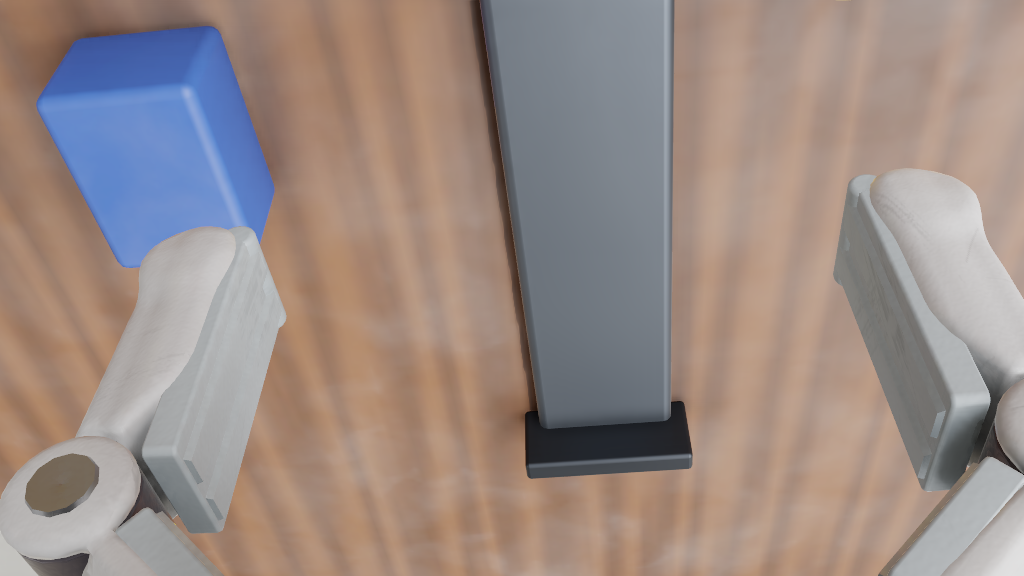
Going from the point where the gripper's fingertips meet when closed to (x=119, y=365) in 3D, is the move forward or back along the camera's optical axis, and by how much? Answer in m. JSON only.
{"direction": "back", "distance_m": 0.018}

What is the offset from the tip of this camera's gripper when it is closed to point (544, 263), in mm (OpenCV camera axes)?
(8, -4, 250)

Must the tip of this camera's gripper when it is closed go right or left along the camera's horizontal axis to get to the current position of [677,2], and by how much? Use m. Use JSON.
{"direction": "right", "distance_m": 0.048}

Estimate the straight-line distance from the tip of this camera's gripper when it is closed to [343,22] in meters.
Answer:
0.217

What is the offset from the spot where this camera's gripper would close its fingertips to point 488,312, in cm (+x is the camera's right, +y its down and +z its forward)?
(-1.4, 1.6, 28.6)

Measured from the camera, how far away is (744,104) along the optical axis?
1.098ft

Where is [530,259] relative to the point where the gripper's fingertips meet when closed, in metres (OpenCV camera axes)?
(0.002, -0.005, 0.249)

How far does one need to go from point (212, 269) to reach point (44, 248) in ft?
1.017

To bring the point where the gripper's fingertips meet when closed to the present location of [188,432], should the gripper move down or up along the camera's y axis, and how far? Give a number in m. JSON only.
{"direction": "down", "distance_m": 0.020}

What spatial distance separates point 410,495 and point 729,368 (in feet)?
0.588

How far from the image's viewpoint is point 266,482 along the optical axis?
0.492 meters

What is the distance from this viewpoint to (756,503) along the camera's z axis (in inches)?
19.87

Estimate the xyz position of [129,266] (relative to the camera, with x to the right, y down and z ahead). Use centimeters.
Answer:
(-13.2, -0.7, 33.4)

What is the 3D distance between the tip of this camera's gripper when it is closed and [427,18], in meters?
0.211

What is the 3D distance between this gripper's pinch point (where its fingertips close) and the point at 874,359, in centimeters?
4.0

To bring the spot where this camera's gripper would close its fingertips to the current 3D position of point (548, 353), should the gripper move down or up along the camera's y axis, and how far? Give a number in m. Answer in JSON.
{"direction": "down", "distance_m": 0.033}

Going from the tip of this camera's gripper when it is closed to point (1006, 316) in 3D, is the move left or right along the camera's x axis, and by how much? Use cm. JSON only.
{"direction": "right", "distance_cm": 4.3}

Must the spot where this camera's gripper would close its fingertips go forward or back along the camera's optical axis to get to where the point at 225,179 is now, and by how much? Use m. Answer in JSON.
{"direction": "forward", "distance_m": 0.189}

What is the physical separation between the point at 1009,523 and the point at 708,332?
0.339 m

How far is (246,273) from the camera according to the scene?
4.48 inches
